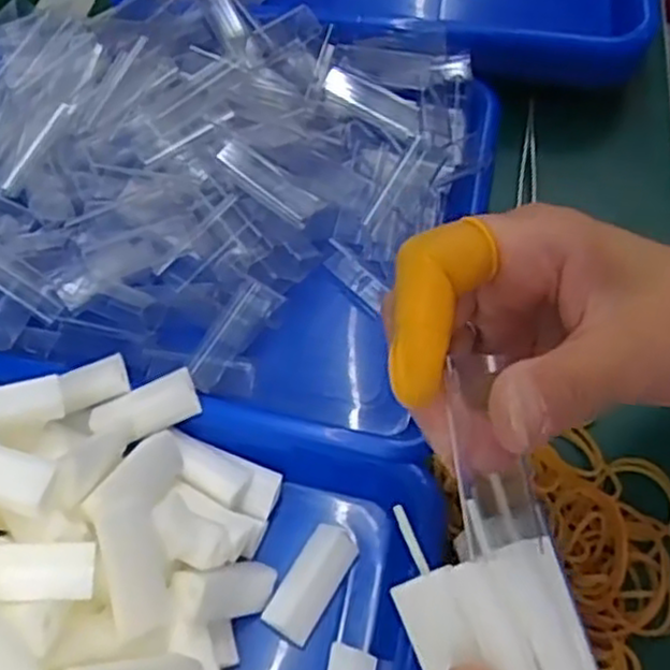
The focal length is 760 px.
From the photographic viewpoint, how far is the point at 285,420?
1.103ft

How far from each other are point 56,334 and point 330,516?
16.0 cm

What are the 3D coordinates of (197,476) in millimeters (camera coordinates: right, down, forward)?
(-58, 58, 320)

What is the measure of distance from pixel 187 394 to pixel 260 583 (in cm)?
8.3

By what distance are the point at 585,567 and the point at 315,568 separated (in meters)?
0.11

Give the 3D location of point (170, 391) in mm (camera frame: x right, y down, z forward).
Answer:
(-72, 24, 329)

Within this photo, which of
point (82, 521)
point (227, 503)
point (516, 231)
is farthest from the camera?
point (227, 503)

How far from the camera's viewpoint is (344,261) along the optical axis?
399mm

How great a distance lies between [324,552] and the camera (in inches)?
12.95

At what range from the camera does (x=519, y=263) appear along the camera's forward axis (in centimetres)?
22.2

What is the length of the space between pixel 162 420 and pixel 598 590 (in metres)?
0.19

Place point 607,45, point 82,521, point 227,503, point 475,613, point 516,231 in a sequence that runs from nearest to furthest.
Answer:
point 475,613 → point 516,231 → point 82,521 → point 227,503 → point 607,45

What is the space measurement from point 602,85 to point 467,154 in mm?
111

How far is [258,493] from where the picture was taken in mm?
333

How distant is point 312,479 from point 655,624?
0.15 metres

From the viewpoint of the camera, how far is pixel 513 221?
223 millimetres

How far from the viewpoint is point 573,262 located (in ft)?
0.73

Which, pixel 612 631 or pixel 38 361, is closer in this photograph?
pixel 612 631

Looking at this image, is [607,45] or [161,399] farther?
[607,45]

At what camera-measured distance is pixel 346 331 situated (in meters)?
0.39

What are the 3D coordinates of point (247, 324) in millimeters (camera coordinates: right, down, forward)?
(-43, -6, 369)

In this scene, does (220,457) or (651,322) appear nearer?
(651,322)

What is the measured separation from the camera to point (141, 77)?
396mm
